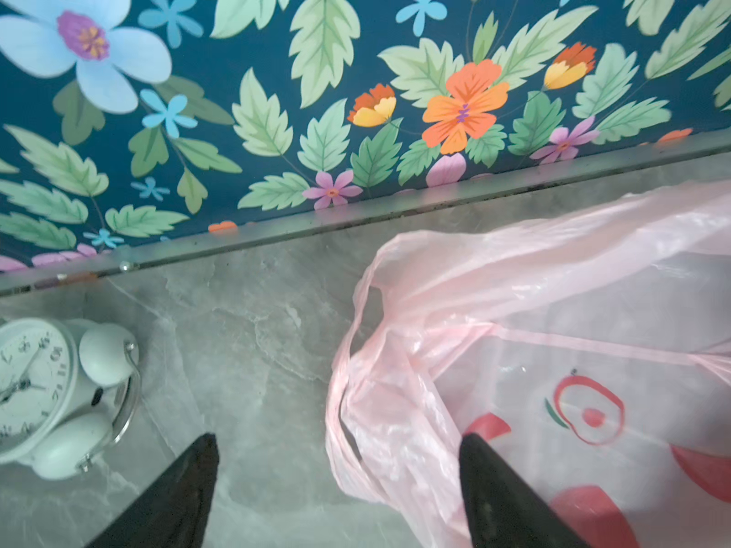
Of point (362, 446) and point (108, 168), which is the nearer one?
point (362, 446)

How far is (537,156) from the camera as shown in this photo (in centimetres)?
34.4

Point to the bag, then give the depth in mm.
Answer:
[584, 332], 279 mm

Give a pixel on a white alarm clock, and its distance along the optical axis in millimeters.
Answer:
(24, 394), 217 millimeters

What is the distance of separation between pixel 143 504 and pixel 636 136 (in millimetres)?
476

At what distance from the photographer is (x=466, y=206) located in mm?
335

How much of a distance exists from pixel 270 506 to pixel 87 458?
0.494 ft

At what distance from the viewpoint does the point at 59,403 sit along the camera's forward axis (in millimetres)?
214

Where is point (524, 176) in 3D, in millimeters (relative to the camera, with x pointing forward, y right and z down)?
(347, 170, -98)

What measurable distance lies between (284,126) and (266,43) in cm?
6.1

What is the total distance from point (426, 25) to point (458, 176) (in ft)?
0.522

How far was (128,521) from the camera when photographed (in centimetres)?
5.6

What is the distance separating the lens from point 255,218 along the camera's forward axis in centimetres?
33.4

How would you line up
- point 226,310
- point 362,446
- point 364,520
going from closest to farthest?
1. point 362,446
2. point 364,520
3. point 226,310

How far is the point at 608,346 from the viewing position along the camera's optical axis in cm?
27.5

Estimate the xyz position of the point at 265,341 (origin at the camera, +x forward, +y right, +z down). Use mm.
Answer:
(277, -94, 59)

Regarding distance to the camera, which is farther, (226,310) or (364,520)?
(226,310)

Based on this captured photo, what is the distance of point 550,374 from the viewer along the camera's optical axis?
10.53 inches

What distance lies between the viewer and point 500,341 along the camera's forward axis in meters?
0.277
